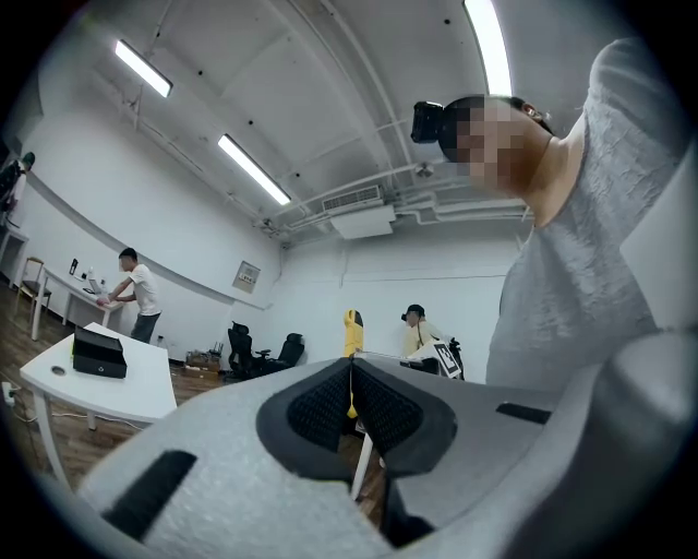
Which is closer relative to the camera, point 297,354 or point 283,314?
point 297,354

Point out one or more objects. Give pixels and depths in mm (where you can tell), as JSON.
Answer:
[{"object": "box", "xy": [99, 355]}, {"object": "utility knife", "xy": [351, 333], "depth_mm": 209}, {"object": "table", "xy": [121, 392]}]

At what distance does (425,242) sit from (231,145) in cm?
265.5

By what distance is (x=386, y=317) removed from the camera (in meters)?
2.022

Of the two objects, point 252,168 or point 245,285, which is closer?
point 252,168

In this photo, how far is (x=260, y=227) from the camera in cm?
295.9

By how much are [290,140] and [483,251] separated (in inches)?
112.24

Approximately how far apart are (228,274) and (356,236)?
224.6 cm

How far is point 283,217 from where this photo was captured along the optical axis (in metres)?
2.868

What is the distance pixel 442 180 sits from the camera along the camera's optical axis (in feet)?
5.476

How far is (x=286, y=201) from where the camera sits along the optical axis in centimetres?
194.6

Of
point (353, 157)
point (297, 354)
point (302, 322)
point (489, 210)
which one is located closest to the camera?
point (489, 210)

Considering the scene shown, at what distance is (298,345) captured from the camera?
2.218m

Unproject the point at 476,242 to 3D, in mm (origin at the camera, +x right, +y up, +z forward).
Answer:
(1704, 484, 1869)

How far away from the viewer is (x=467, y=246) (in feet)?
6.274

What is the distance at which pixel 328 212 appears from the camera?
216.0cm

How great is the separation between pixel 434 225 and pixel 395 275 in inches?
38.92

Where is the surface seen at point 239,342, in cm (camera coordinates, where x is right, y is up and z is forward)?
(-158.0, -91.6, 204.7)
